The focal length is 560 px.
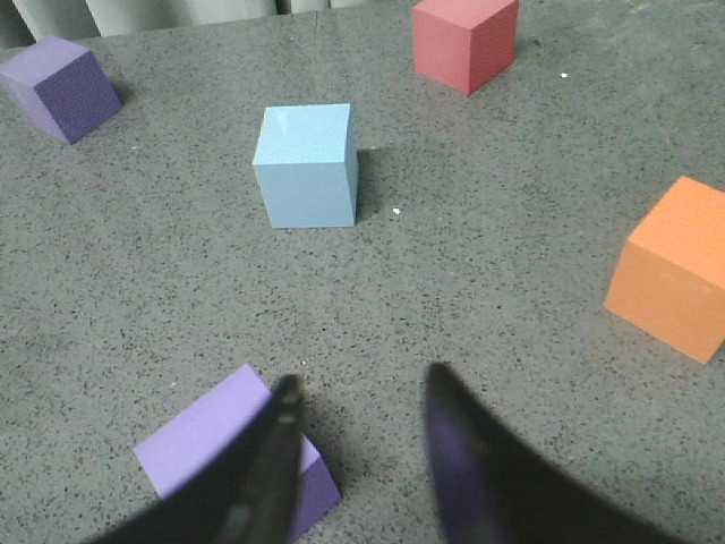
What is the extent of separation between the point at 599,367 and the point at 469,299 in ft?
0.268

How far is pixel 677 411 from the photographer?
0.289 metres

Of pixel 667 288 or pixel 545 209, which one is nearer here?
pixel 667 288

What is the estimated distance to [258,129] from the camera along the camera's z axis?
0.478 m

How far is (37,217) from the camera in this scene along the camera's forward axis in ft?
1.439

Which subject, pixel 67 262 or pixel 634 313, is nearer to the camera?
pixel 634 313

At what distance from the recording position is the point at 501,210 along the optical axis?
39.0 centimetres

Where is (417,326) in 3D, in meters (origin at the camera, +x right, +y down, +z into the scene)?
(0.035, 0.041, 0.338)

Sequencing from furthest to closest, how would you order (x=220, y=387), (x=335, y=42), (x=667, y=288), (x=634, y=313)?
1. (x=335, y=42)
2. (x=634, y=313)
3. (x=667, y=288)
4. (x=220, y=387)

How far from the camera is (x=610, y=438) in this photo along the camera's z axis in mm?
285

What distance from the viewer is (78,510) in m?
0.293

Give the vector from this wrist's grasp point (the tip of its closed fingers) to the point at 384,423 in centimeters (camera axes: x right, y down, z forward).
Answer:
(1.1, 5.7, 18.6)

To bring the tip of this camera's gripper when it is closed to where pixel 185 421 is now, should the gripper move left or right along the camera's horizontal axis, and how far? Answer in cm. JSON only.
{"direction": "left", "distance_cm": 8.1}

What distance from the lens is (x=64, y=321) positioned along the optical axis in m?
0.372

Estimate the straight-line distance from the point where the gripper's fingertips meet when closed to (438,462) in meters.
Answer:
0.021

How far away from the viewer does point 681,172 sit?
0.392 m

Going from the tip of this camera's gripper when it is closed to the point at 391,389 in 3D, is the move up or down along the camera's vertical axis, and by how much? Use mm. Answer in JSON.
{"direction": "down", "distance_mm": 42}

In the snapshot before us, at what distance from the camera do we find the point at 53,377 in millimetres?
345

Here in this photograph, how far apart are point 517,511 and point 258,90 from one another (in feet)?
1.631

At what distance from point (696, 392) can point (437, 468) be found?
255mm

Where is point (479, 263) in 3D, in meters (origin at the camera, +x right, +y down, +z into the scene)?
(0.079, 0.003, 0.363)

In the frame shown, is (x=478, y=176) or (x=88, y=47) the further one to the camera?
(x=88, y=47)

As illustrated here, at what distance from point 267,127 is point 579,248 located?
0.221 meters

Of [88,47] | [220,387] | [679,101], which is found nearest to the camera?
[220,387]

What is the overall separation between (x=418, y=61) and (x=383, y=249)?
0.207 meters

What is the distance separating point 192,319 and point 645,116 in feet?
1.206

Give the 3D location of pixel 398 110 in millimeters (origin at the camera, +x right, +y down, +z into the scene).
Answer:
(33, -126, 473)
